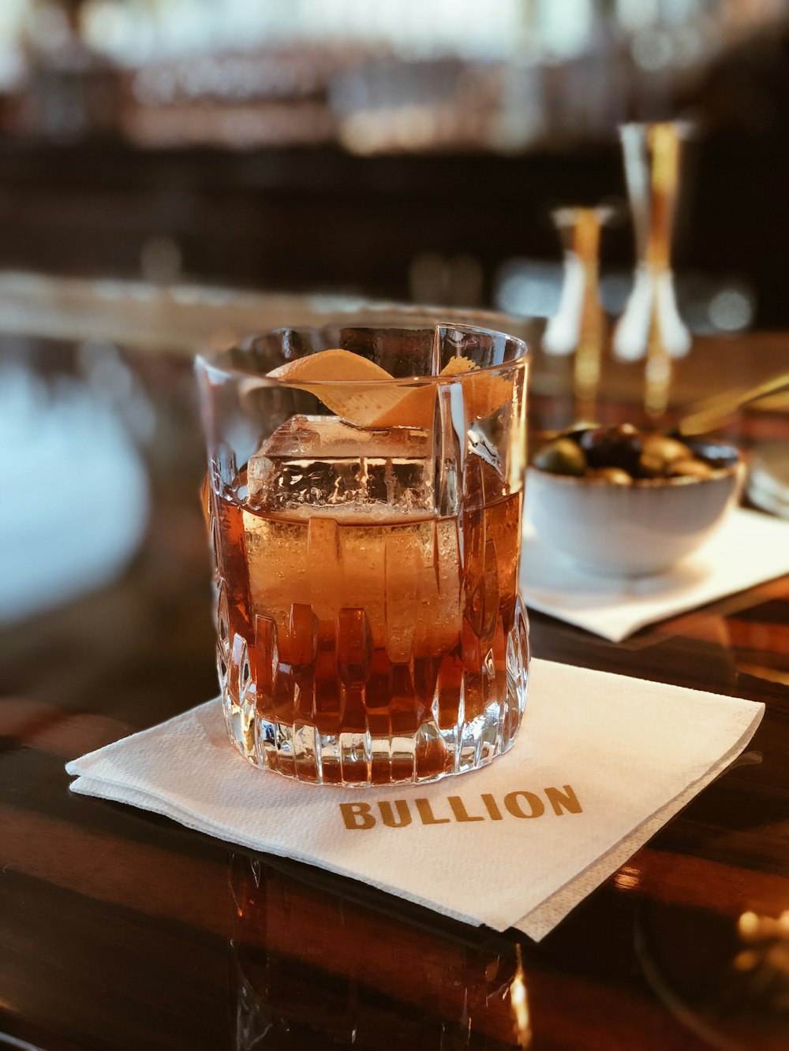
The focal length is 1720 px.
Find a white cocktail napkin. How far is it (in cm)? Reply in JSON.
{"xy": [514, 802], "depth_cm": 41.9}
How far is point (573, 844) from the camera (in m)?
0.40
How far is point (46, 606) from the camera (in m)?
0.56
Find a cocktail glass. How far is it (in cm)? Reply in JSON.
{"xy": [368, 548], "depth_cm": 42.7}
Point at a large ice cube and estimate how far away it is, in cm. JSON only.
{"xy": [342, 467], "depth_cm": 44.0}
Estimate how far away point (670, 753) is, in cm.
43.9
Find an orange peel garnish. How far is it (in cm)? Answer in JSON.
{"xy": [387, 396], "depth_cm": 40.8}
